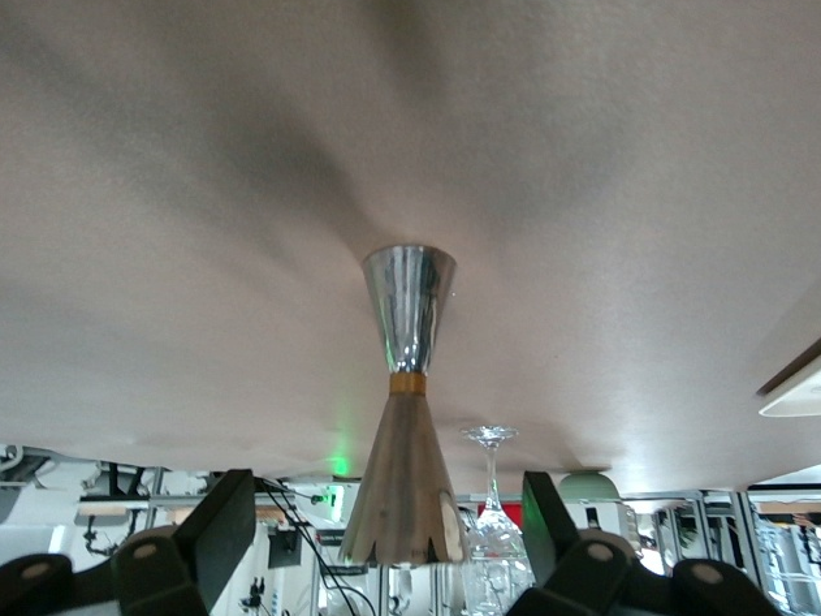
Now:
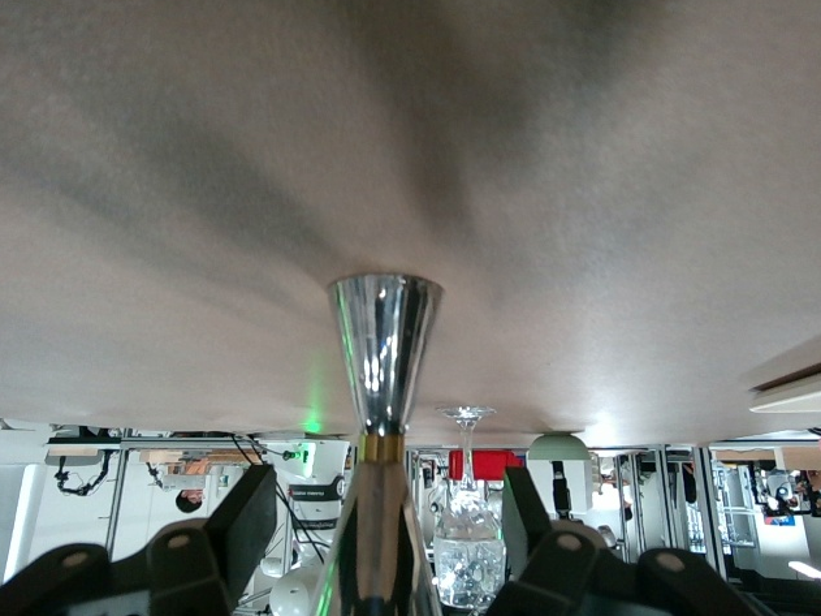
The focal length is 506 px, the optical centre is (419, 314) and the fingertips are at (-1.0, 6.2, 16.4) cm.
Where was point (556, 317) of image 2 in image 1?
[555, 290]
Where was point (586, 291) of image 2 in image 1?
[579, 253]
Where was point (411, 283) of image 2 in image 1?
[429, 251]
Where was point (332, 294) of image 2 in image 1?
[366, 268]
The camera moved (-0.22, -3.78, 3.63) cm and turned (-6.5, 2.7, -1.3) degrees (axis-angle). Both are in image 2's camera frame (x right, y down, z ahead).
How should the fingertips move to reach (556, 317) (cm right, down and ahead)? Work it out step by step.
Match in image 1: (555, 290)
Lens distortion: small
With the camera's turn undone = (555, 290) rotated by (6.5, -2.7, 1.3) degrees = (532, 235)
Shift in y = 235 - 317 = -82 px
Pixels from centre = 235 - 314 = -79 px
Depth = (focal length * move down - pixels from centre * move ahead) / shift = (506 * (-3.78) - (-79) * 3.63) / (-82) = (-1912.68 - (-286.77)) / (-82) = -1625.91 / (-82) = 19.8 cm
Right of the camera = (x - centre x) * depth / focal length = (556 - 419) * 19.8 / 506 = 5.4 cm
Down from the camera = (y - centre y) * depth / focal length = (317 - 314) * 19.8 / 506 = 0.1 cm
Offset = (right, down, depth) - fingertips = (5.4, 0.1, 19.8) - (-1.0, 6.2, 16.4) = (6.4, -6.1, 3.4) cm
Is that point where the fingertips would close? no
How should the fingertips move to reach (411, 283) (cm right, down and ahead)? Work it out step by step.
Match in image 1: (429, 251)
Lens distortion: small
With the camera's turn undone = (429, 251) rotated by (6.5, -2.7, 1.3) degrees = (407, 192)
Shift in y = 192 - 283 = -91 px
Pixels from centre = 192 - 314 = -122 px
Depth = (focal length * move down - pixels from centre * move ahead) / shift = (506 * (-3.78) - (-122) * 3.63) / (-91) = (-1912.68 - (-442.86)) / (-91) = -1469.82 / (-91) = 16.2 cm
Right of the camera = (x - centre x) * depth / focal length = (411 - 419) * 16.2 / 506 = -0.3 cm
Down from the camera = (y - centre y) * depth / focal length = (283 - 314) * 16.2 / 506 = -1.0 cm
Offset = (right, down, depth) - fingertips = (-0.3, -1.0, 16.2) - (-1.0, 6.2, 16.4) = (0.7, -7.2, -0.2) cm
Is that point where the fingertips would close? no
